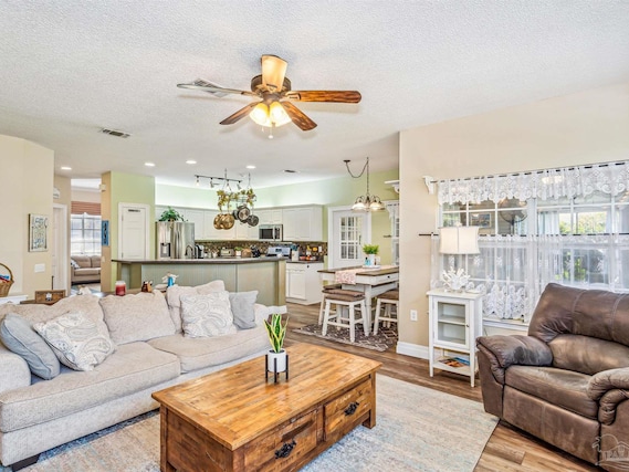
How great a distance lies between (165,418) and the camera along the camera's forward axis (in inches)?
79.6

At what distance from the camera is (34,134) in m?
4.23

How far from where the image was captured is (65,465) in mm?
2099

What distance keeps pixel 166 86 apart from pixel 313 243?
5377mm

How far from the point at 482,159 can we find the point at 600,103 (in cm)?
100

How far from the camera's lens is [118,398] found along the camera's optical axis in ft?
8.08

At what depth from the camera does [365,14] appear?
2099 millimetres

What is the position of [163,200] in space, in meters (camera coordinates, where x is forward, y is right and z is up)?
(8.43, -3.60, 0.84)

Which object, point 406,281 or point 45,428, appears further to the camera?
point 406,281

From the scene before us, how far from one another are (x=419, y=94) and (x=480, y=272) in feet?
6.28

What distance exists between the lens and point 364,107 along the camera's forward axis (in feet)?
11.8

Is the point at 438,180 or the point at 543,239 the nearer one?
the point at 543,239

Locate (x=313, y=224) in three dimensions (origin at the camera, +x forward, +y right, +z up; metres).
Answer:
(7.81, -0.03, 0.24)

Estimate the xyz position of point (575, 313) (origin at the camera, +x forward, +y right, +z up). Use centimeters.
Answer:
(280, 196, -58)

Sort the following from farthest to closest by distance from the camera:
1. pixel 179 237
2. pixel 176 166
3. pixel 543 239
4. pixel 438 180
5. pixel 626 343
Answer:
pixel 179 237 > pixel 176 166 > pixel 438 180 > pixel 543 239 > pixel 626 343

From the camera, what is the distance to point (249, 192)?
255 inches

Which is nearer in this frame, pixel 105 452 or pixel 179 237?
pixel 105 452

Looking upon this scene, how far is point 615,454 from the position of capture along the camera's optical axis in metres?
2.07

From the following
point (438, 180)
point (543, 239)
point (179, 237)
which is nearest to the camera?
point (543, 239)

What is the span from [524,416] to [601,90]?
9.05ft

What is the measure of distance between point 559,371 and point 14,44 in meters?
4.27

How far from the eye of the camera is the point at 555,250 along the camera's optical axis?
3.38 m

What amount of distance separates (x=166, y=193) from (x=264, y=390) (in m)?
7.38
